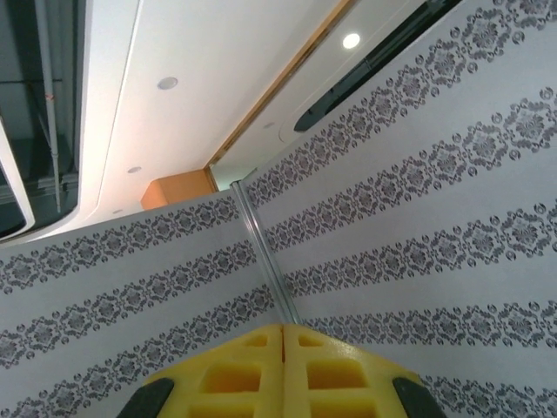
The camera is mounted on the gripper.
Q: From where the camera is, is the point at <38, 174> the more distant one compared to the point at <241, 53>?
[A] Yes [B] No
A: A
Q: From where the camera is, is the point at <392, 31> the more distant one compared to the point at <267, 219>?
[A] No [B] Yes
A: B
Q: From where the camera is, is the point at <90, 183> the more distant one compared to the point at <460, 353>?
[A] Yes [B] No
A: A
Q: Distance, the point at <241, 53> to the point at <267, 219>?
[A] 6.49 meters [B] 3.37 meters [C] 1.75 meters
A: C
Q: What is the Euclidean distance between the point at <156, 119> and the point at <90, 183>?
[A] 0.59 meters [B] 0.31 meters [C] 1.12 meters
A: C
